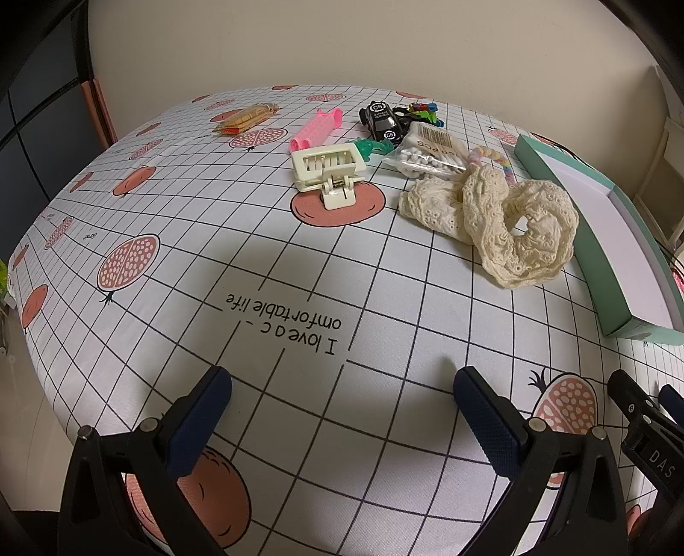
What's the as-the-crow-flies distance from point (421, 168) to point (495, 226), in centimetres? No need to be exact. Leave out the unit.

8

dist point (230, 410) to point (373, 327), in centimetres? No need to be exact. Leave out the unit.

8

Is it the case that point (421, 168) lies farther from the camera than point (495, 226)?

Yes

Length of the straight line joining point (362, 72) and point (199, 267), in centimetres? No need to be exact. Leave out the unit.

57

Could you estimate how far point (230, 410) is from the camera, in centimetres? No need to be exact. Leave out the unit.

10

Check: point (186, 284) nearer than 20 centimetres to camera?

Yes

